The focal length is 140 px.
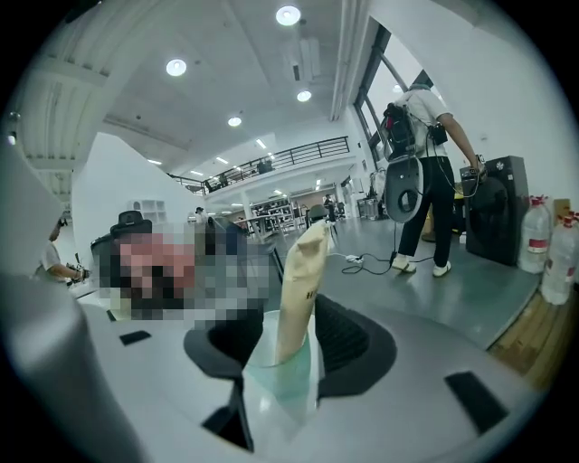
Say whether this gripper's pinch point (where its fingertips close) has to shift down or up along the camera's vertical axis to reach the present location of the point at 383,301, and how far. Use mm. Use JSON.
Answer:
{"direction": "down", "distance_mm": 430}

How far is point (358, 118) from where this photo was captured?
3.920 meters

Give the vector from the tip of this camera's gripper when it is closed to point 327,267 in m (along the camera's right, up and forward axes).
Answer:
(0.450, -0.401, 1.439)

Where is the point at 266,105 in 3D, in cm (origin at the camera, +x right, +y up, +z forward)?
(-93.9, 505.5, 441.5)

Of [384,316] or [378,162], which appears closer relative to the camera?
[384,316]

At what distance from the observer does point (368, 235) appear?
7.768 ft

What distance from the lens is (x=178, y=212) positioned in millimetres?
3427

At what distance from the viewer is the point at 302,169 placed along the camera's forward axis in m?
5.505

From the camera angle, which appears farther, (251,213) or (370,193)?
(251,213)

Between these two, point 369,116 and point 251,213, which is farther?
point 251,213

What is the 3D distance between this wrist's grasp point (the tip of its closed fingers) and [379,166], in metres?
5.357

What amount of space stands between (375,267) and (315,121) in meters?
6.779

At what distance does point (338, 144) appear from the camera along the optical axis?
525.3 centimetres

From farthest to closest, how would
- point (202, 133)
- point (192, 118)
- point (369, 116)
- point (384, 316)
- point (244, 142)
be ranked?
1. point (244, 142)
2. point (202, 133)
3. point (192, 118)
4. point (369, 116)
5. point (384, 316)

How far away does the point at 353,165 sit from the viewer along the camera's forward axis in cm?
535.6

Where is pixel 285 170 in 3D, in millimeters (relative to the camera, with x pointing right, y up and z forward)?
(-171, 2499, 5572)

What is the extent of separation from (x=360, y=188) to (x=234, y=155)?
22.708ft

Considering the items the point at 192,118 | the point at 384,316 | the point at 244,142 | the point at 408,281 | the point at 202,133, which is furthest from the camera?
the point at 244,142

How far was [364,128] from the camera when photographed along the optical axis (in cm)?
394.8

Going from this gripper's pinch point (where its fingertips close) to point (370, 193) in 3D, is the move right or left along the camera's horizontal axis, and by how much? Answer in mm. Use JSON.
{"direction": "right", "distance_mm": 2798}

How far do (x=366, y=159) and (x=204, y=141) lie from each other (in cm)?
744.5

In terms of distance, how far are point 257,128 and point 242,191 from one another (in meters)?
3.128

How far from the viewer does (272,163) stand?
6069 mm

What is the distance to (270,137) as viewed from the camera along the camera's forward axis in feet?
20.335

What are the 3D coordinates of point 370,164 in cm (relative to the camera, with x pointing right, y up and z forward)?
(283.9, 227.0, 411.5)

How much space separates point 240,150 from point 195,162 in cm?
288.4

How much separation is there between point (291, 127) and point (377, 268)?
679.1cm
